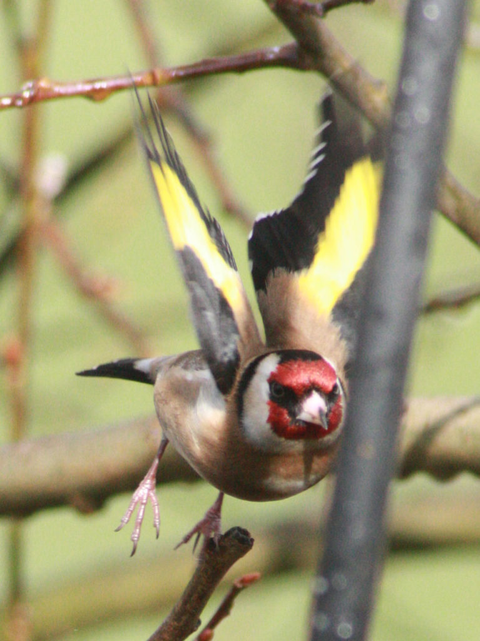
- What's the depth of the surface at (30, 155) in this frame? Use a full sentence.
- The picture puts the surface at (30, 155) at a depth of 15.8 inches.
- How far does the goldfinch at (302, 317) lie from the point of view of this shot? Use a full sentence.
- The distance from the camera to the goldfinch at (302, 317) is 12.6 inches.
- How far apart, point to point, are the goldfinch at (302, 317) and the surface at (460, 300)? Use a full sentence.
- The segment joining the goldfinch at (302, 317) and the surface at (460, 300) has a length of 2.0 inches.
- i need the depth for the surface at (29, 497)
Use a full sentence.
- Looking through the camera, the surface at (29, 497) is about 14.4 inches away.
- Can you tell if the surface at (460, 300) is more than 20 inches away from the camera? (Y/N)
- N.
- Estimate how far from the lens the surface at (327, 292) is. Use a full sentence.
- Seen from the camera, the surface at (327, 292) lies at a depth of 12.9 inches.
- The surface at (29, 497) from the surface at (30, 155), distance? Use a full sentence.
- As the crow flies, the surface at (29, 497) to the surface at (30, 155) is 4.1 inches.
